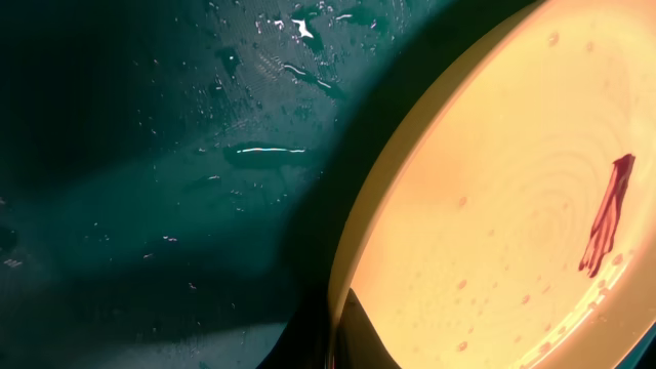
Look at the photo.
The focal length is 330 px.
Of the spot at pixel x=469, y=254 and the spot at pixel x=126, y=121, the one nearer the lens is the spot at pixel x=126, y=121.
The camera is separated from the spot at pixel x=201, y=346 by 86 millimetres.
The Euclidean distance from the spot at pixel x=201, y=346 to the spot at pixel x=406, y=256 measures 63 millimetres.
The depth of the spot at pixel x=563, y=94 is 109 millimetres.
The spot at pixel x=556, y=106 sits 109 millimetres from the camera.
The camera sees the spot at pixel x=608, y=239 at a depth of 163 millimetres.
